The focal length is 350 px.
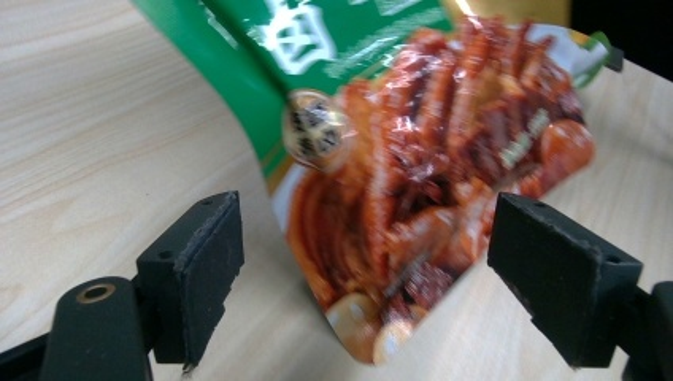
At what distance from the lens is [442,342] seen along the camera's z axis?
14.0 cm

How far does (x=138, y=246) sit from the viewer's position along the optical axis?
5.45 inches

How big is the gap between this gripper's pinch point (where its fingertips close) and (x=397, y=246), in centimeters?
1.6

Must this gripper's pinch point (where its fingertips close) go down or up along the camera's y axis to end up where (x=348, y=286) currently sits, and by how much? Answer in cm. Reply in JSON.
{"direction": "down", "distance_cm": 2.7}

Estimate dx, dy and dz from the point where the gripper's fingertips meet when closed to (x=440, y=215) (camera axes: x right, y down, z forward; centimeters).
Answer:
(2.7, 0.1, 0.9)

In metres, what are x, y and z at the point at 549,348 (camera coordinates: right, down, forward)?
(0.092, 0.068, 0.148)

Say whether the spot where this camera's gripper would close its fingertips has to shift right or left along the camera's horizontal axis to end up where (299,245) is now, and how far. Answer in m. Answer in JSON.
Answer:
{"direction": "left", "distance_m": 0.023}

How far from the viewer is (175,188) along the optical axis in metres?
0.157

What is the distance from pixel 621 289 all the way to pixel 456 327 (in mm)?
89

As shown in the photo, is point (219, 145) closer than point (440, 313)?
No

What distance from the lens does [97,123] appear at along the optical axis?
169 mm

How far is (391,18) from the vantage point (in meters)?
0.113

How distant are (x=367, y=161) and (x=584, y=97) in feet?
0.853

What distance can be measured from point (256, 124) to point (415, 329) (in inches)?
4.02

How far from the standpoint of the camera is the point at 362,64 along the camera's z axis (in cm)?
11.0

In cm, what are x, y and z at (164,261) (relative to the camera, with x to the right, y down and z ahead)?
(-3.2, 1.3, 6.4)

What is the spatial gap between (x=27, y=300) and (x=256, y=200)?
0.291 feet

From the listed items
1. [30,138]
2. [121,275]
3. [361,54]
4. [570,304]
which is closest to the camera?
[570,304]

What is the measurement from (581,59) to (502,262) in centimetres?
20.6

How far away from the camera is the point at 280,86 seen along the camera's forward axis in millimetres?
101

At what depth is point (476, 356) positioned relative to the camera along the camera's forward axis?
139 mm

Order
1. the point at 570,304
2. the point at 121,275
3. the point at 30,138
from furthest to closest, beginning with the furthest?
the point at 30,138, the point at 121,275, the point at 570,304

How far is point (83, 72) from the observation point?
187 millimetres

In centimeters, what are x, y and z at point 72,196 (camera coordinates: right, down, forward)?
(-11.2, 0.2, 14.5)

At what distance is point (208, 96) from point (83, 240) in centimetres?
9.8

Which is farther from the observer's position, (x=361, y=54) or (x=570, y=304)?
(x=361, y=54)

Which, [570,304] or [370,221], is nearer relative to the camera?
[570,304]
